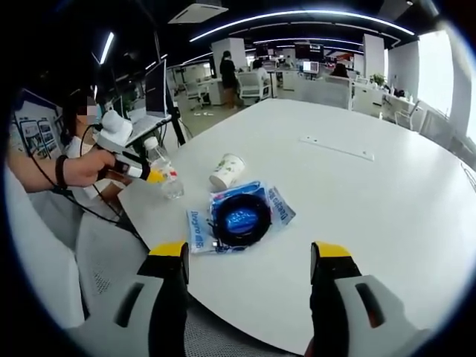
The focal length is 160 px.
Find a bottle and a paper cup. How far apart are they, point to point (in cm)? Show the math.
Bottle: at (172, 187), depth: about 36.1 cm
Paper cup: at (230, 167), depth: about 38.1 cm
Difference in the image plane: about 15.4 cm
Depth difference = 38.1 - 36.1 = 2.0 cm
Straight-line distance = sqrt(difference in the image plane^2 + depth difference^2) = sqrt(15.4^2 + 2.0^2) = 15.5 cm
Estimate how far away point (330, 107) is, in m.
0.871
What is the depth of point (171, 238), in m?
0.295
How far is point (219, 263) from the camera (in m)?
0.246
